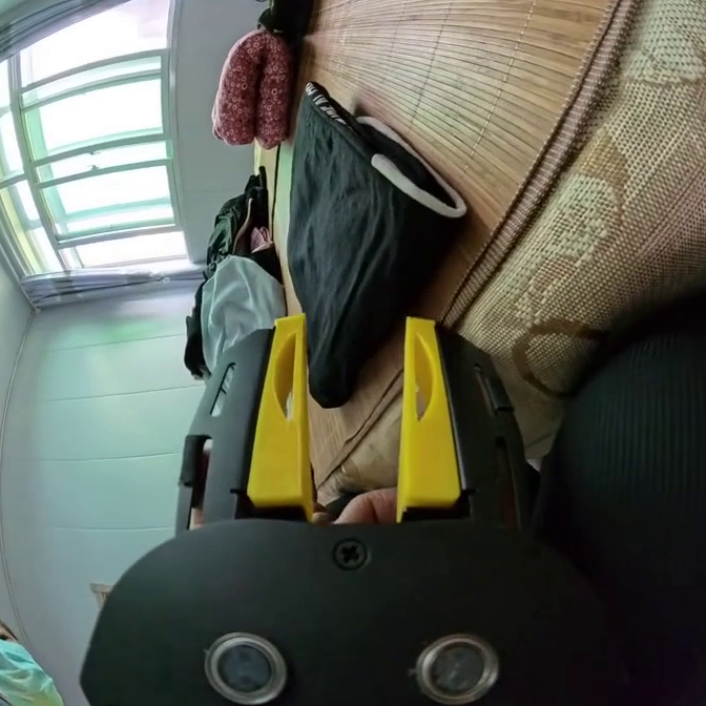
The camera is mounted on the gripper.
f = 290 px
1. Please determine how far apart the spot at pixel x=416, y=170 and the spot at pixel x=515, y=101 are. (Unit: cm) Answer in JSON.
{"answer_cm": 6.7}
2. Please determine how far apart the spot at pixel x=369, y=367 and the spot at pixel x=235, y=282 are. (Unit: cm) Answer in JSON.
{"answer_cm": 75.5}
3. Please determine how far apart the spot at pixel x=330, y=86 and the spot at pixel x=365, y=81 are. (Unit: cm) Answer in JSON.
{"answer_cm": 13.5}
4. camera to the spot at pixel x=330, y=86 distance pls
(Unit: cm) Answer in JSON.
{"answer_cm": 28.7}
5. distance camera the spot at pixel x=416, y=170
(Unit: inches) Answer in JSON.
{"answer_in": 5.5}
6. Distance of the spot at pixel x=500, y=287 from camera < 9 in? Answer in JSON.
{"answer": true}
